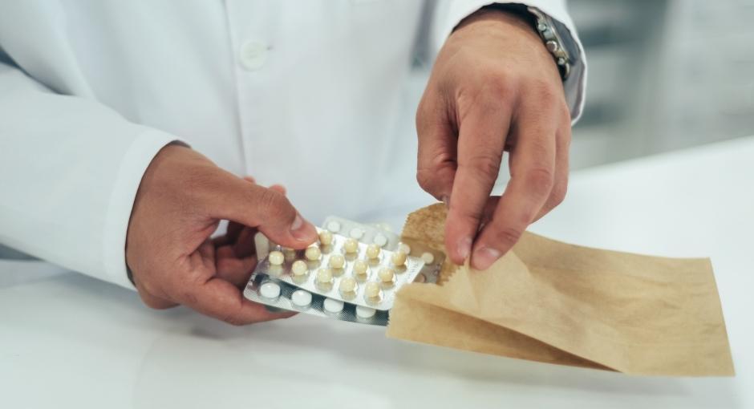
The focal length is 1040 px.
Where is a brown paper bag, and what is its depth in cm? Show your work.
Pixel: (570, 307)
Edges: (402, 288), (724, 326)
Span in pixels = sqrt((724 - 402)**2 + (326 - 288)**2) = 324 px
Real span ~ 18.0 cm
Depth = focal length * real span / span in pixels = 1040 * 18.0 / 324 = 57.8 cm
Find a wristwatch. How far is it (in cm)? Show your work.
Pixel: (553, 40)
Edges: (536, 7), (569, 74)
Span in pixels = sqrt((569 - 536)**2 + (74 - 7)**2) = 75 px
Real span ~ 4.7 cm
Depth = focal length * real span / span in pixels = 1040 * 4.7 / 75 = 65.2 cm
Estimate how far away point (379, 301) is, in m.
0.585
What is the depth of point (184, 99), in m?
0.707
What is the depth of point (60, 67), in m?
0.666
